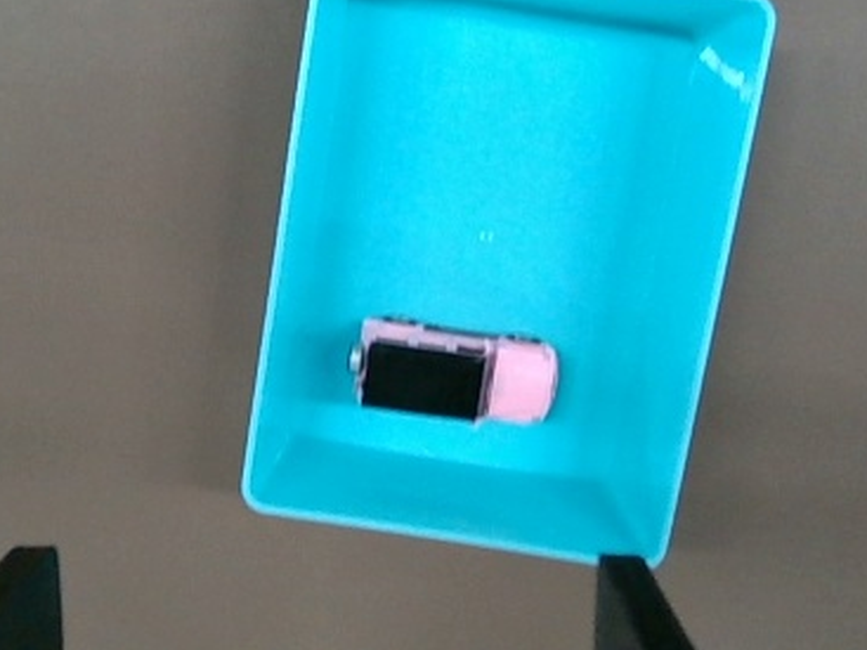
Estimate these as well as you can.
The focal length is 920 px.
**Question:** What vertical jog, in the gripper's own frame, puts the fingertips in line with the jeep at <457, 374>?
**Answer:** Down 0.065 metres.

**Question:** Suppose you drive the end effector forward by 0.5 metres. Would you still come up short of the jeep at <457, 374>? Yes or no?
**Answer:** No.

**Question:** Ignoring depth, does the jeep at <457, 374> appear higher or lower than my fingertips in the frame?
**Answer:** Higher.

